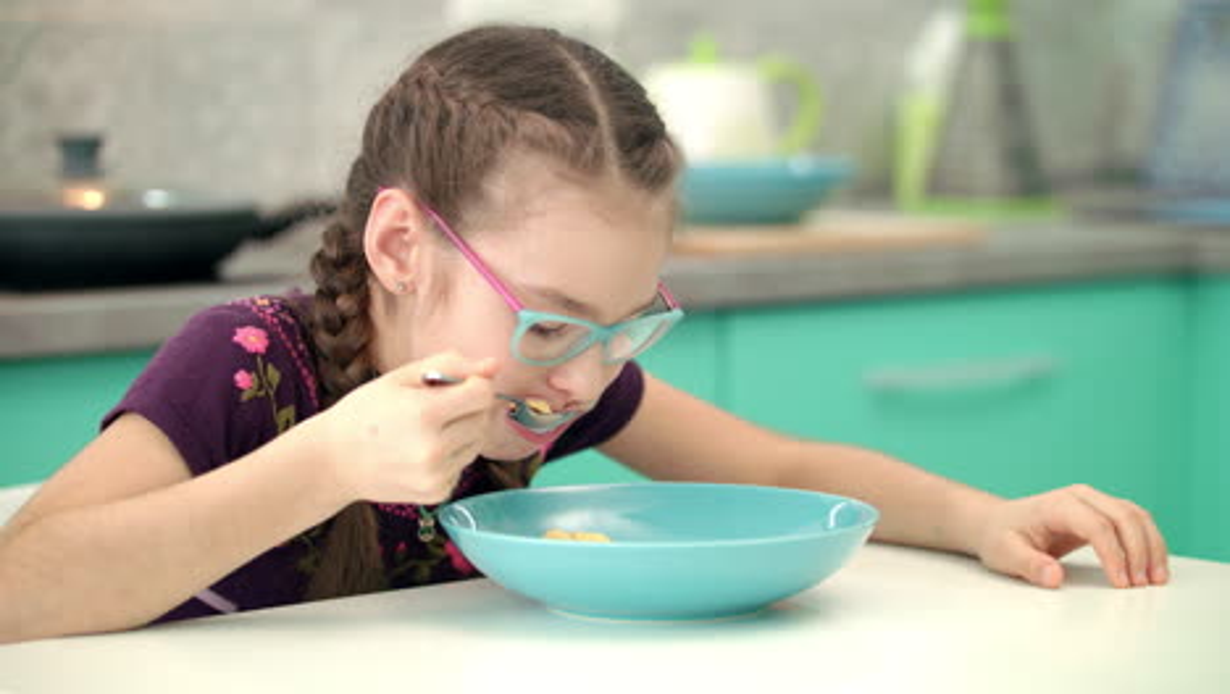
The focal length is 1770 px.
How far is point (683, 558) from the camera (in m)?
0.992
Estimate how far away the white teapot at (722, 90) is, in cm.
263.9
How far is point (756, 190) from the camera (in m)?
2.486
